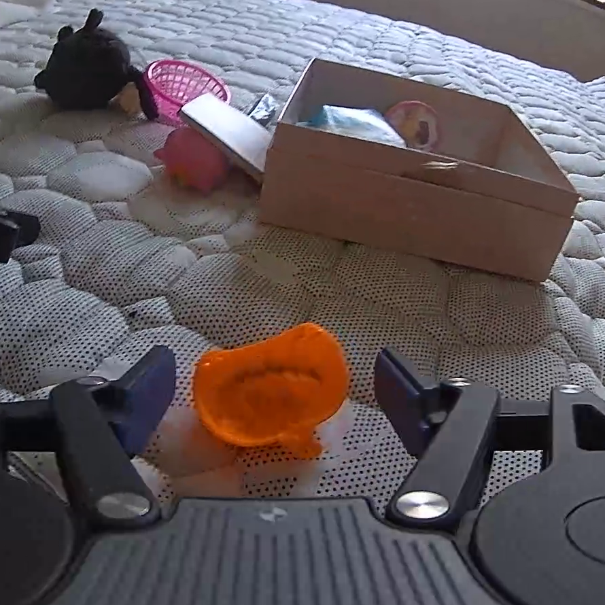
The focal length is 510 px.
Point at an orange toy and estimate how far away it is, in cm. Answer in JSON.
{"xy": [269, 393], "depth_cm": 18.7}
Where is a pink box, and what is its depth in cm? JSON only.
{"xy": [408, 200], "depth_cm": 29.3}
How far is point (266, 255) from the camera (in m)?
0.290
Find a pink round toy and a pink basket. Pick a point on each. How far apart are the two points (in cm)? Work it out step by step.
Pink round toy: at (194, 166), depth ~ 33.8 cm
Pink basket: at (185, 83), depth ~ 44.6 cm
Difference across the image ~ 9.6 cm
Depth difference = 44.6 - 33.8 = 10.8 cm
Straight-line distance = sqrt(difference across the image**2 + depth difference**2) = sqrt(9.6**2 + 10.8**2) = 14.4 cm
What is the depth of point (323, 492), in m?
0.166
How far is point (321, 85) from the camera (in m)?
0.450
